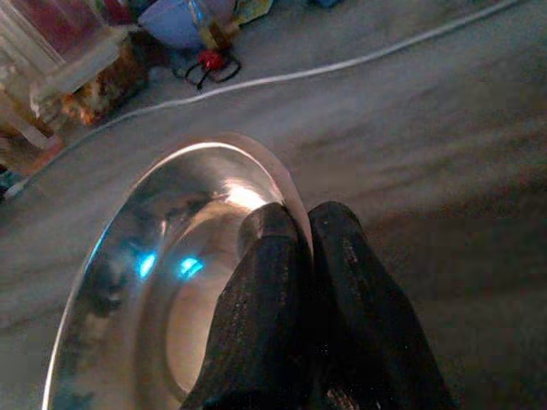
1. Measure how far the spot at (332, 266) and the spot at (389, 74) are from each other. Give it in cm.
16.0 centimetres
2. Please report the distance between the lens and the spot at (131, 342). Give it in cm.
16.4 centimetres
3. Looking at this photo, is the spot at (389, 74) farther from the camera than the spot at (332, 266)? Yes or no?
yes
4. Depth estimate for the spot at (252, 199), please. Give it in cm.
15.4 centimetres
